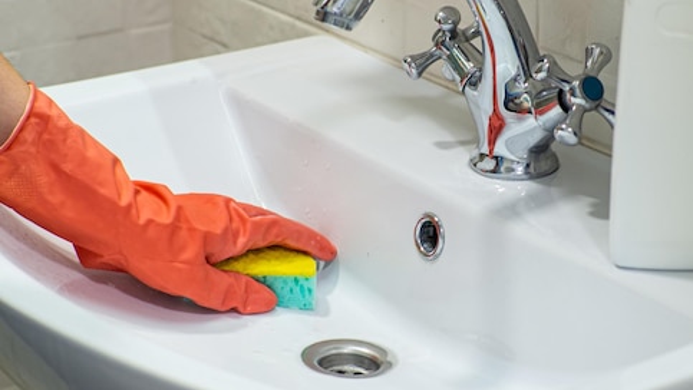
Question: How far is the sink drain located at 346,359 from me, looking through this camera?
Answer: 1.54 m

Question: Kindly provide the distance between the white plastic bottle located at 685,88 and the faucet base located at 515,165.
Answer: 0.22 m

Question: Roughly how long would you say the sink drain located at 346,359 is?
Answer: 0.06 m

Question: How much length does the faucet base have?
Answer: 0.06 m

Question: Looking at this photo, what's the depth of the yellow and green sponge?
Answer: 1.56 m

